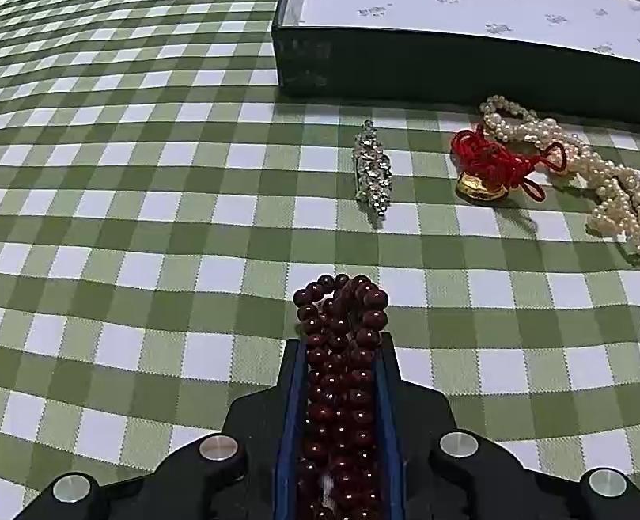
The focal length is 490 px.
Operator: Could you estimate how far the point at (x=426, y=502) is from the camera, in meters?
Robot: 0.069 m
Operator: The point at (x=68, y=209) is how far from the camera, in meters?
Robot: 0.173 m
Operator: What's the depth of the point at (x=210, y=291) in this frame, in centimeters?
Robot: 15.1 cm
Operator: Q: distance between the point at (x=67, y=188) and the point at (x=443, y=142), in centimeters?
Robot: 15.8 cm
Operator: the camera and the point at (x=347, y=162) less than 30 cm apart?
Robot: yes
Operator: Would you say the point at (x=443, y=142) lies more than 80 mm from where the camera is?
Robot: yes
